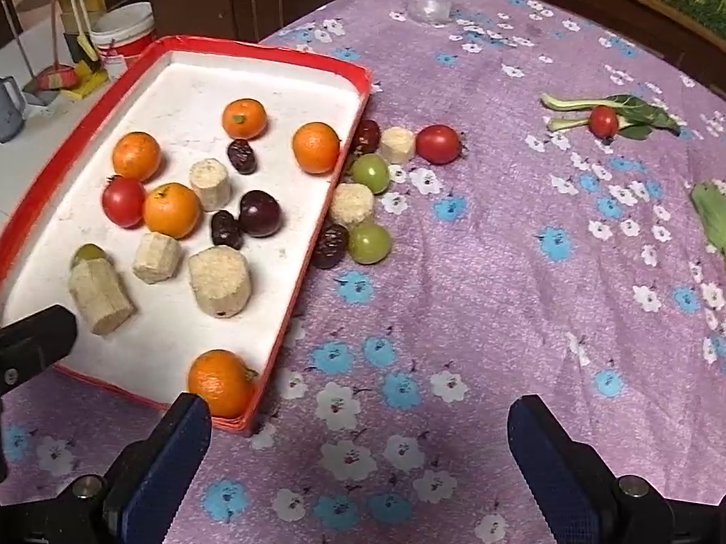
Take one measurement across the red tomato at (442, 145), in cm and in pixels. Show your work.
Real size ≈ 3.6 cm
Edges: (414, 145), (462, 145)
Apparent size = 462 − 414 = 48 px
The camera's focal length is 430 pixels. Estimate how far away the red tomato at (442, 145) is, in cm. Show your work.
Depth = focal length × real size / apparent size = 430 × 3.6 / 48 = 32.2 cm
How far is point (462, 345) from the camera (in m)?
0.24
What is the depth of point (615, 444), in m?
0.21
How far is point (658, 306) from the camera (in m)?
0.26
